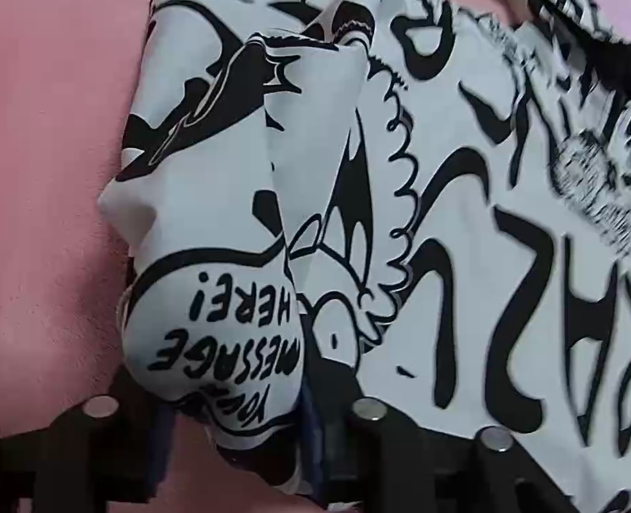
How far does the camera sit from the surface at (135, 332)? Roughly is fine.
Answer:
6 centimetres.
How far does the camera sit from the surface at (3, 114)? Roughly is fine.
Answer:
14 centimetres.
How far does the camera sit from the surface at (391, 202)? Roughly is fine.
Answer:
17 centimetres.
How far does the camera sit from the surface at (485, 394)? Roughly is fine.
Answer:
16 centimetres.
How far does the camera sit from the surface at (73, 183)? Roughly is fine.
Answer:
15 centimetres.
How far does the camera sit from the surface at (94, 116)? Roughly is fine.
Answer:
16 centimetres.
